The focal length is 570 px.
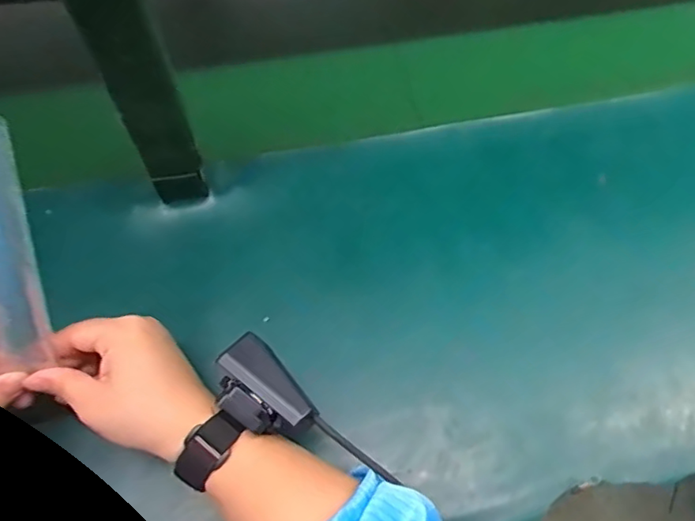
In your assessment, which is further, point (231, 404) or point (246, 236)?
point (246, 236)

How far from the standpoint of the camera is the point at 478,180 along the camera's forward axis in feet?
1.642

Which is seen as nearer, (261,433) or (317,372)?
(261,433)

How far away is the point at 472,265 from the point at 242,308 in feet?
0.625

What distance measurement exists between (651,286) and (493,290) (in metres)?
0.136

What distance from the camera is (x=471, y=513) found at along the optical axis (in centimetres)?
38.5

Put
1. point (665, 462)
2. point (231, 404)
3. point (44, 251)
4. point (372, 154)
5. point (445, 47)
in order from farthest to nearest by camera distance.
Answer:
point (445, 47)
point (372, 154)
point (44, 251)
point (665, 462)
point (231, 404)

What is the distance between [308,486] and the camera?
1.141ft

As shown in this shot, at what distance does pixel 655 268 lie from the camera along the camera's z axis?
18.83 inches

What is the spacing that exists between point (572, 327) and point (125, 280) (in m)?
0.355

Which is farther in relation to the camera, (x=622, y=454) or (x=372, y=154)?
(x=372, y=154)

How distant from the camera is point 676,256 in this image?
19.03 inches

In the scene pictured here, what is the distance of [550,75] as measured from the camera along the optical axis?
579 mm

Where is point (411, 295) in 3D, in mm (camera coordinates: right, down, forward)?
(53, 29, 466)

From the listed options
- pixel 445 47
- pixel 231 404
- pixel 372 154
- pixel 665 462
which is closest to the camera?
pixel 231 404

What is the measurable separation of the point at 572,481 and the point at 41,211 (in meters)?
0.434

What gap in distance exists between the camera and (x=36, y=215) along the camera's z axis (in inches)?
17.48

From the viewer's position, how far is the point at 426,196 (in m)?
0.492

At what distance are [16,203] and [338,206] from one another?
0.248 metres

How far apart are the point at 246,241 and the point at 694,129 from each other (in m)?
0.443

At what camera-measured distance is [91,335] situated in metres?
0.346

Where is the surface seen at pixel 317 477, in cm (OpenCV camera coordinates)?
(-1.8, 13.3, 35.1)

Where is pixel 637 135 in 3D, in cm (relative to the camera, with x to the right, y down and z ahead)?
(27.9, -12.1, 53.7)
